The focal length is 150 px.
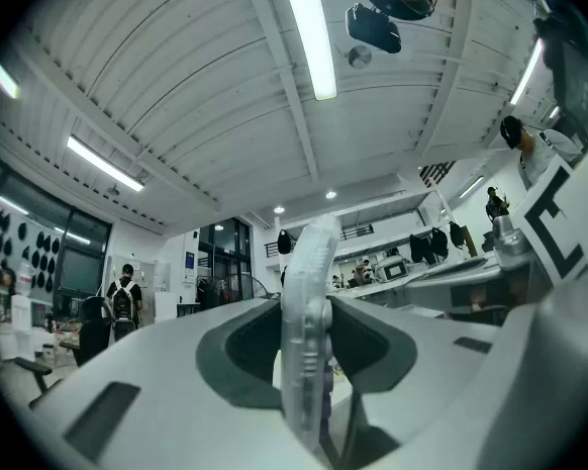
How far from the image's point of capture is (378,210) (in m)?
1.65

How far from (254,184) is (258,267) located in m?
5.35

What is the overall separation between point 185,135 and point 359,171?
2501 millimetres

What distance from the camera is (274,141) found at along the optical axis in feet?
5.58

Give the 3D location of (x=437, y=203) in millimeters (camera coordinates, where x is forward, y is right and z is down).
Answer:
(1619, 2042, -421)

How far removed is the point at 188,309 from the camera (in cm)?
320.0

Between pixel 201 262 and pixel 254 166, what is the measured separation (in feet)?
12.54

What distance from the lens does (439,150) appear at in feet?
5.98

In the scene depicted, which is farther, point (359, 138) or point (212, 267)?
point (212, 267)

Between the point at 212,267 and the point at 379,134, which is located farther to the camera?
the point at 212,267

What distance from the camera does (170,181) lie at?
1748mm

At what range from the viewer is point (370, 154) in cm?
205.4

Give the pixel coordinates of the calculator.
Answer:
(310, 303)

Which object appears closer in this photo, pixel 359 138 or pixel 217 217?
pixel 359 138

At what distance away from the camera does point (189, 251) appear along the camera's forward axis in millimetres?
3816

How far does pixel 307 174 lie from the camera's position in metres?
2.37

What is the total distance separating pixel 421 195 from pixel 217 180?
2832mm

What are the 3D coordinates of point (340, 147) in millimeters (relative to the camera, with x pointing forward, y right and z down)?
(1904, 657, -1250)
